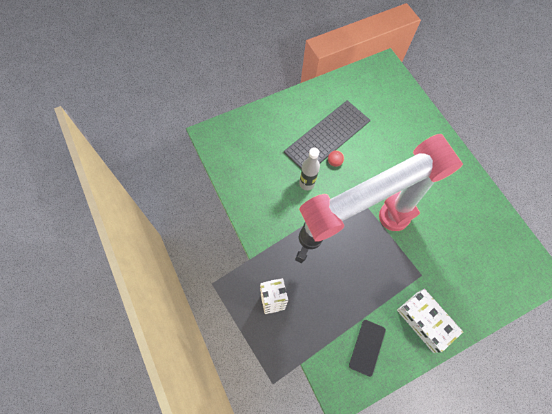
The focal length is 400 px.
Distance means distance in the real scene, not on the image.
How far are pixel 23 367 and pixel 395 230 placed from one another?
201.6cm

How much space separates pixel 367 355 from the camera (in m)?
1.263

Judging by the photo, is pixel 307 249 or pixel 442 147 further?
pixel 307 249

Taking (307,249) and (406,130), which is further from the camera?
(406,130)

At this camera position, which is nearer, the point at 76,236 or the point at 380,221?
the point at 380,221

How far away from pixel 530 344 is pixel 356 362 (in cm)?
151.8

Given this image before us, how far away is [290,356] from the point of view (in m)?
1.263

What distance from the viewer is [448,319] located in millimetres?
1255

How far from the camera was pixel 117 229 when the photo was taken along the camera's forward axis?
4.010 feet

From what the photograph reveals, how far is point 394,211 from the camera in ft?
4.408

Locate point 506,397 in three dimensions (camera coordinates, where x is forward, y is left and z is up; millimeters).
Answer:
(2096, -1214, -1004)

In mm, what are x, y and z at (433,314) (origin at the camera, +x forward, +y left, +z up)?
(1260, -499, -339)

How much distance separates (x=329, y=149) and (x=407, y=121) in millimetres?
357

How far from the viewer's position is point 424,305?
1.270 meters

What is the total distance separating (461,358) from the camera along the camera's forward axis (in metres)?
2.163

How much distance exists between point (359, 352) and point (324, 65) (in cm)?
138.4

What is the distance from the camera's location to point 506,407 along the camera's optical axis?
2.079m
